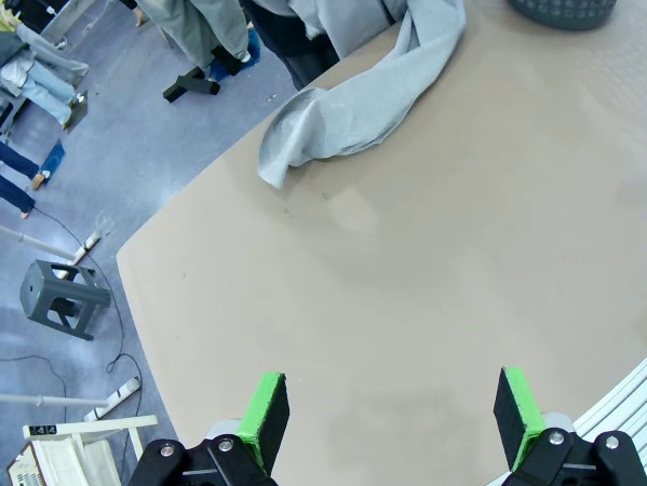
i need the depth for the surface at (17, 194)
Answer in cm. 236.7 centimetres
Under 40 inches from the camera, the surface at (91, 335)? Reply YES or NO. NO
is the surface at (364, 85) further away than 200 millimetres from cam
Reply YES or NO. YES
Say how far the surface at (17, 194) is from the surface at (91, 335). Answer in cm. 151.4 centimetres
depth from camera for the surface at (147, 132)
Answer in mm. 2131 millimetres
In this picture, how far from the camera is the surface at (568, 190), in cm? 39.1 centimetres
